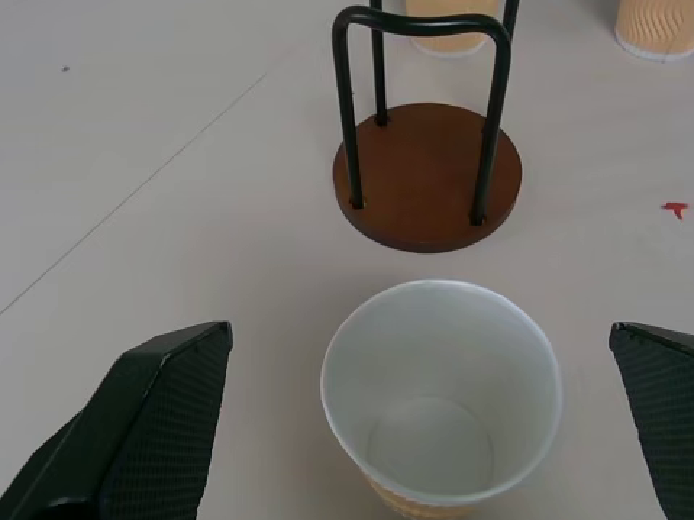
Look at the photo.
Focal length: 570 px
Which one is less deep in the scene, pixel [607, 39] or pixel [486, 401]? Pixel [486, 401].
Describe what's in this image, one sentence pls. A wrist-camera view of a pale surface with a white-lined paper cup between two dark gripper fingers, a round brown wooden base with dark metal loops behind it, and parts of two more ridged tan cups at the top.
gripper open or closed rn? Open
Estimate how far from the lens the holder at pixel [428, 171] is. I need it in cm. 32.3 cm.
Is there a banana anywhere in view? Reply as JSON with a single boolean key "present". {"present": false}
